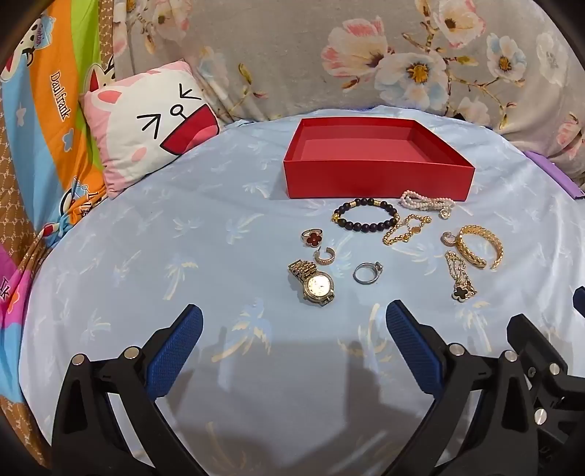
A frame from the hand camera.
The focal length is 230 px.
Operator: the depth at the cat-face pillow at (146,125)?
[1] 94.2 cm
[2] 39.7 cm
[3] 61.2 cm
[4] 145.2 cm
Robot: 2
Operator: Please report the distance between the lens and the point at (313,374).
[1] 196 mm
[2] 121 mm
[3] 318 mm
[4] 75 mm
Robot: 2
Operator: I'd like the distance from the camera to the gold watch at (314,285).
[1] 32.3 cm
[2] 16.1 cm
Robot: 2
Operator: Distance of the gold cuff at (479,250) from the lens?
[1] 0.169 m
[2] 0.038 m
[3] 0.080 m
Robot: 1
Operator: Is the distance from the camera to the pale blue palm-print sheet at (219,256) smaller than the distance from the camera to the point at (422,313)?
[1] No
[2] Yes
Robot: 1
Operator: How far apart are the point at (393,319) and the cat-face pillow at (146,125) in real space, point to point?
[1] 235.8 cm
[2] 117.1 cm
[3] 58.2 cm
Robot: 3
